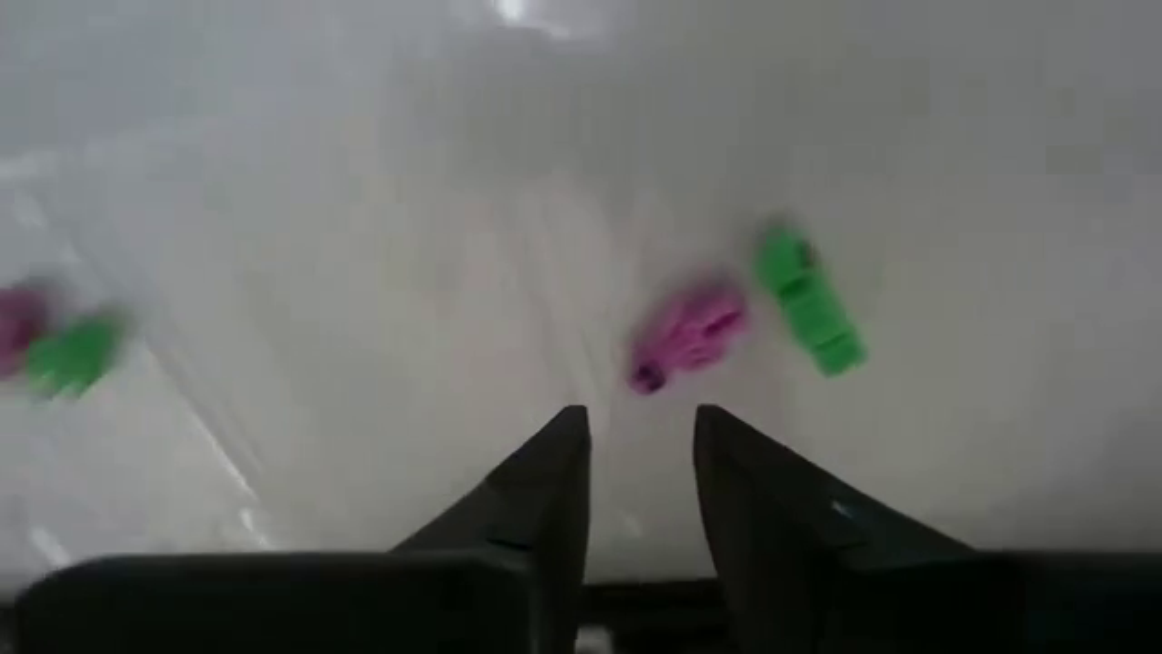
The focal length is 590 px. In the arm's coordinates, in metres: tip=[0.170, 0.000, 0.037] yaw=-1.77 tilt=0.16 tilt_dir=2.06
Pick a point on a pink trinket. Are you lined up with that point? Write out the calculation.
Pink trinket: pixel (687, 335)
Going straight down, the gripper lands at: (646, 363)
Error right in the image ≈ 0.008 m
Error up in the image ≈ 0.009 m
Image right, in the arm's axes = (cos(yaw), sin(yaw)) = (cos(-1.77), sin(-1.77)) = (-0.198, -0.980)
Image up, in the arm's axes = (-sin(yaw), cos(yaw)) = (0.980, -0.198)
Move = error right · image right + error up · image up = 0.008 · (-0.198, -0.980) + 0.009 · (0.980, -0.198) = (0.007, -0.010) m
Target = tip + move = (0.170, 0.000) + (0.007, -0.010) = (0.177, -0.010) m
Length of the move = √(0.007² + (-0.010)²) = 0.012 m
Lined up (within 0.02 m)? 0.012 < 0.02, so yes
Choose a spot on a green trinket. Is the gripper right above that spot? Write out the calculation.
Green trinket: pixel (810, 298)
Going straight down, the gripper lands at: (646, 363)
Error right in the image ≈ 0.033 m
Error up in the image ≈ 0.019 m
Image right, in the arm's axes = (cos(yaw), sin(yaw)) = (cos(-1.77), sin(-1.77)) = (-0.198, -0.980)
Image up, in the arm's axes = (-sin(yaw), cos(yaw)) = (0.980, -0.198)
Move = error right · image right + error up · image up = 0.033 · (-0.198, -0.980) + 0.019 · (0.980, -0.198) = (0.012, -0.036) m
Target = tip + move = (0.170, 0.000) + (0.012, -0.036) = (0.182, -0.036) m
Length of the move = √(0.012² + (-0.036)²) = 0.038 m
Lined up (within 0.02 m)? 0.038 ≥ 0.02, so no
